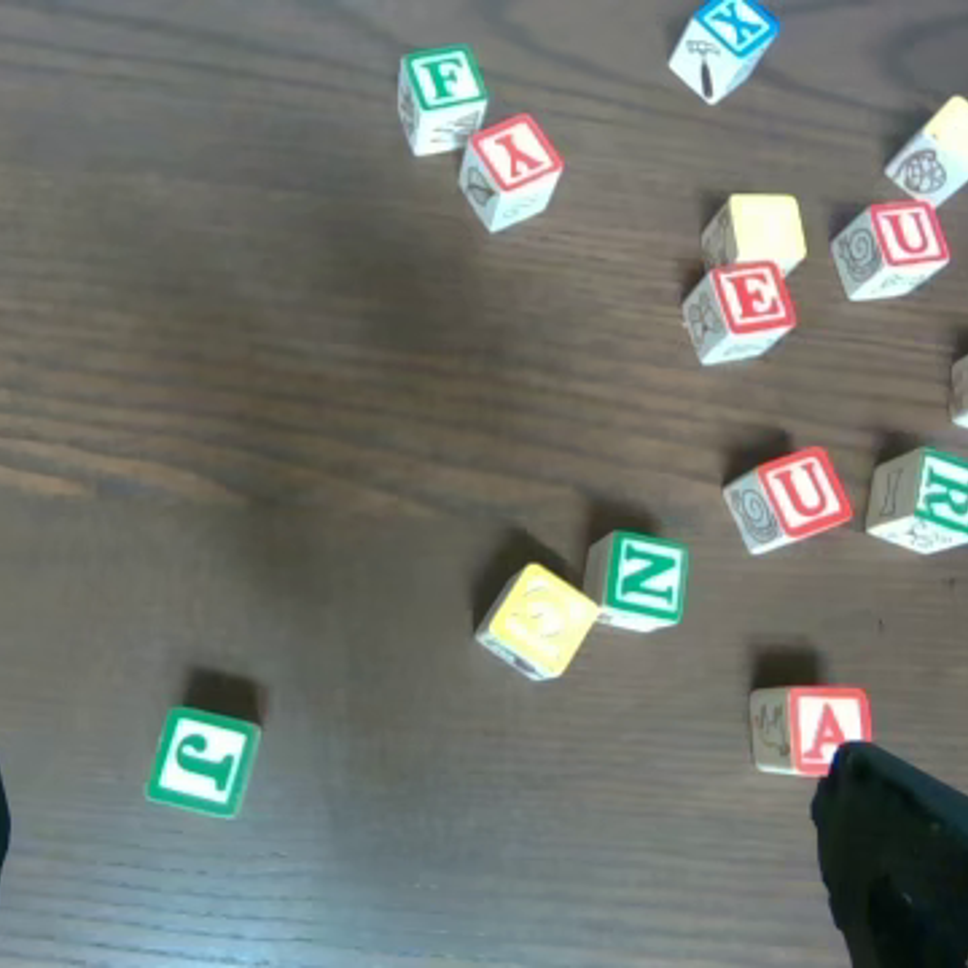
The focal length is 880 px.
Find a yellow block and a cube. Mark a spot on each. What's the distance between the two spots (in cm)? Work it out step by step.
Yellow block: pixel (544, 614), depth ≈ 30.8 cm
Cube: pixel (203, 764), depth ≈ 28.5 cm
Difference across the image ≈ 12.4 cm
Depth difference = 30.8 - 28.5 = 2.3 cm
Straight-line distance = sqrt(difference across the image^2 + depth difference^2) = sqrt(12.4^2 + 2.3^2) = 12.6 cm
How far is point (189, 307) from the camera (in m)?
0.360
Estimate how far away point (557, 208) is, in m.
0.389
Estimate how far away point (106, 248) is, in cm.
36.4
